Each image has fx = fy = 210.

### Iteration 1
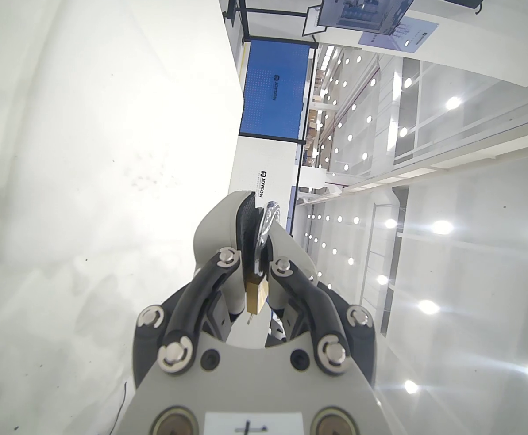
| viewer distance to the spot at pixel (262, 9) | 2.6 meters |
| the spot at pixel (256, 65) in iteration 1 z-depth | 3.1 meters |
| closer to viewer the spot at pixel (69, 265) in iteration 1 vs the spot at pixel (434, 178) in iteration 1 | the spot at pixel (69, 265) in iteration 1 |

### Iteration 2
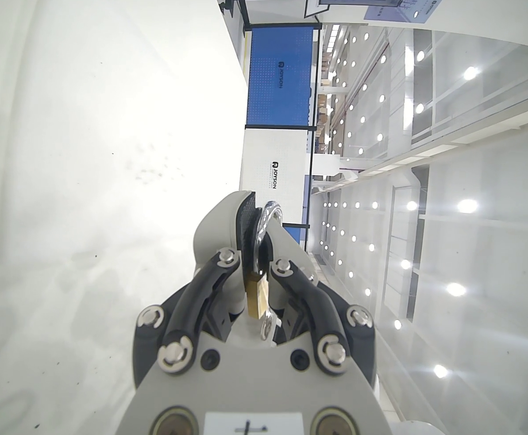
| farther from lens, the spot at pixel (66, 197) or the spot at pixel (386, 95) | the spot at pixel (386, 95) |
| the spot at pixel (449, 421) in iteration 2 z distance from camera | 5.9 meters |
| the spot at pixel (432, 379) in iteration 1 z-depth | 6.2 meters |

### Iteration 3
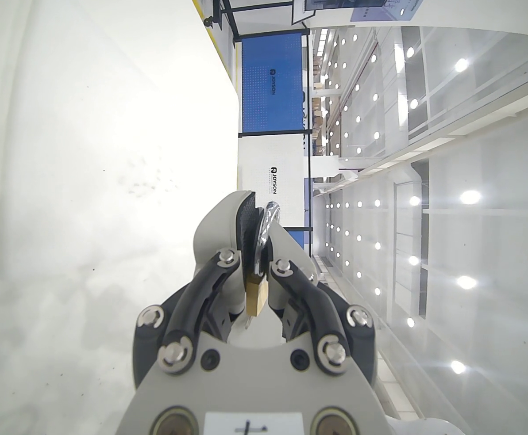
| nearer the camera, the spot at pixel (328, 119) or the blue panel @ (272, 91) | the blue panel @ (272, 91) |
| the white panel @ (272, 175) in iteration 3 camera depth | 3.1 meters |
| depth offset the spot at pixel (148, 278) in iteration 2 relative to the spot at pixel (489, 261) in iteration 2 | -5.2 meters |
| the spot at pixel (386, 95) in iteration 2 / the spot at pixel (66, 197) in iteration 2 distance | 9.4 meters |
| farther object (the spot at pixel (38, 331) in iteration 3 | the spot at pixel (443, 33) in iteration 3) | the spot at pixel (443, 33) in iteration 3 |
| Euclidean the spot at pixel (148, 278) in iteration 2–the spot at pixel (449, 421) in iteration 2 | 10.2 meters |
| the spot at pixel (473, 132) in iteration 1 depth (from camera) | 5.2 meters |
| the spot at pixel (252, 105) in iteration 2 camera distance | 3.1 meters |
